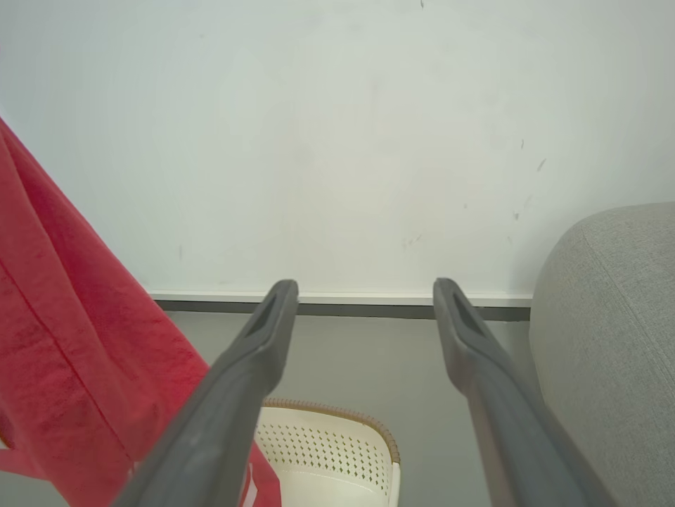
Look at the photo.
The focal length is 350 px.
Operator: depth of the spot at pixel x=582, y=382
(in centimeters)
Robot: Maybe 31.7 cm.
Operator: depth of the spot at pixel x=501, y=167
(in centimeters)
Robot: Maybe 56.1 cm.
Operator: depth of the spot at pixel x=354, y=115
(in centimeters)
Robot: Maybe 59.5 cm.
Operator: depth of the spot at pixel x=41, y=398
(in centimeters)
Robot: Maybe 17.2 cm.
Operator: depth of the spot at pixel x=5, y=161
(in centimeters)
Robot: Maybe 16.0 cm.
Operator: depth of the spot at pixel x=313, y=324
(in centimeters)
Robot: Maybe 84.5 cm.
